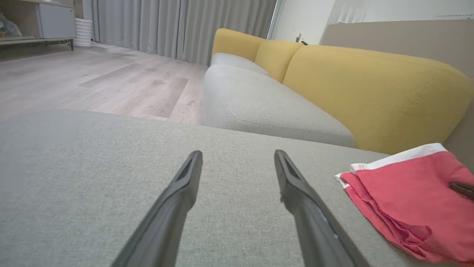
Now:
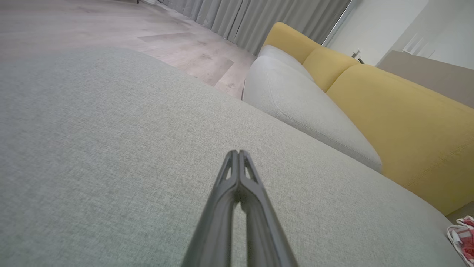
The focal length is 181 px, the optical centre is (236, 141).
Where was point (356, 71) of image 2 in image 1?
[302, 54]
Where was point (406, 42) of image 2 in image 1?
[339, 13]
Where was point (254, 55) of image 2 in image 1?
[207, 66]
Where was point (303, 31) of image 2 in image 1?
[246, 29]
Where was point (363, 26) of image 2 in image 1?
[296, 11]
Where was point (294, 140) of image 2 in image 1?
[249, 152]
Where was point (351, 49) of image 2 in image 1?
[293, 34]
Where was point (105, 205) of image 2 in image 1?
out of view
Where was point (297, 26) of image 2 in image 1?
[239, 26]
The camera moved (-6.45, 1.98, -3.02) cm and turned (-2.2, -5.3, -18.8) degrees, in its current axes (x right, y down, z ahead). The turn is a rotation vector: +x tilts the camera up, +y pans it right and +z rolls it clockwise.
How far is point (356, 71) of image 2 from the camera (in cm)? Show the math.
Match in image 1: (302, 54)
Lens distortion: small
With the camera's turn undone = (302, 54) rotated by (2.2, 5.3, 18.8) degrees = (351, 72)
Disparity in x = 351 − 356 = -5 px, too small to triangulate
Estimated depth ≈ 132.0 cm
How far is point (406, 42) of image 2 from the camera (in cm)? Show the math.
Match in image 1: (339, 13)
Lens distortion: too large to triangulate
Estimated depth ≈ 144.5 cm
